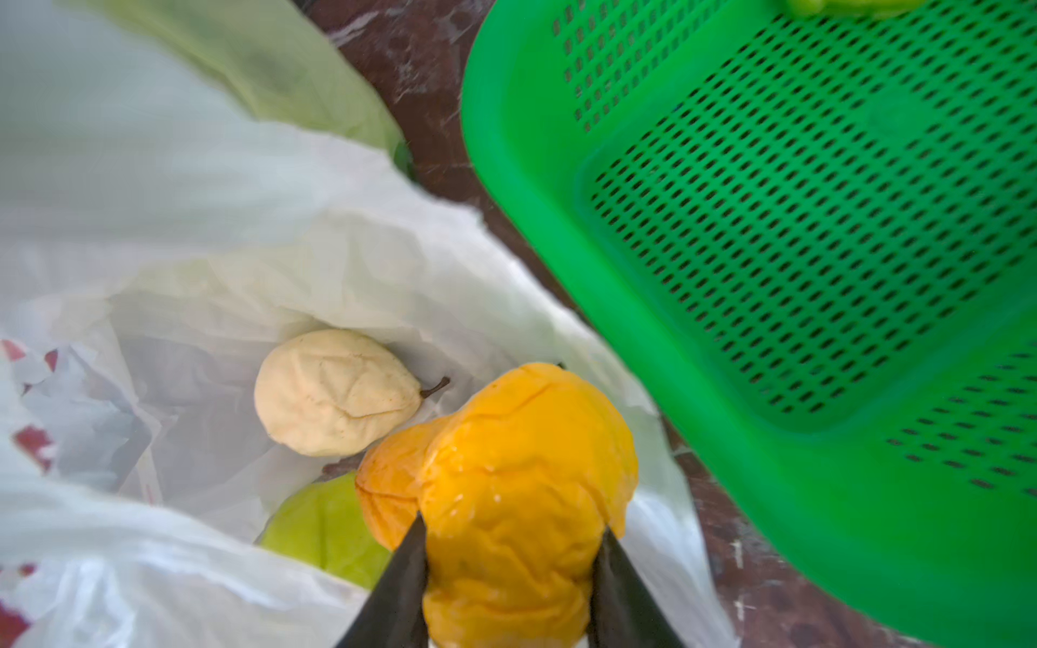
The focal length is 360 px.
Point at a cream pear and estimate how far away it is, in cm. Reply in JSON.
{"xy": [337, 393], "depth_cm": 20.0}
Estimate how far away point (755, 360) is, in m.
0.192
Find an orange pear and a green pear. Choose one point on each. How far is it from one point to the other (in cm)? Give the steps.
Orange pear: pixel (523, 493), depth ≈ 7.2 cm
Green pear: pixel (324, 533), depth ≈ 18.6 cm
Gap in the image plane ≈ 11.8 cm
Depth gap = 18.6 − 7.2 = 11.4 cm
Straight-line distance = √(gap in the image plane² + depth gap²) = √(11.8² + 11.4²) = 16.4 cm
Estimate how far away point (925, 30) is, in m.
0.193
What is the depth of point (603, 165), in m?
0.229
